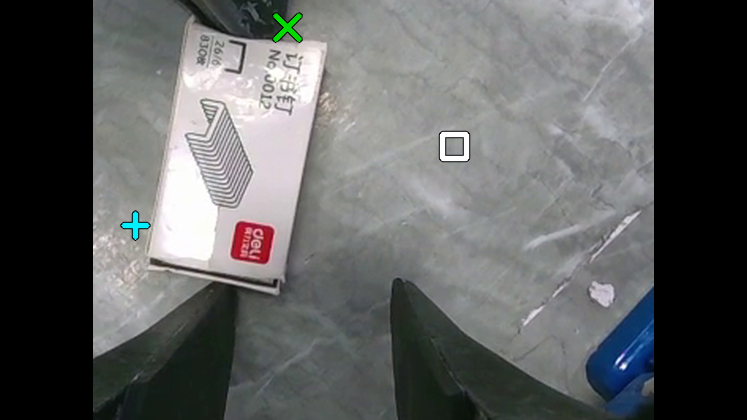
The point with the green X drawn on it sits 6.0 inches from the camera.
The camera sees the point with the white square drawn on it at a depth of 6.1 inches.
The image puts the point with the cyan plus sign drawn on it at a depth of 5.8 inches.
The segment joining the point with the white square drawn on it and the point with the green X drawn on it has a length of 2.0 inches.
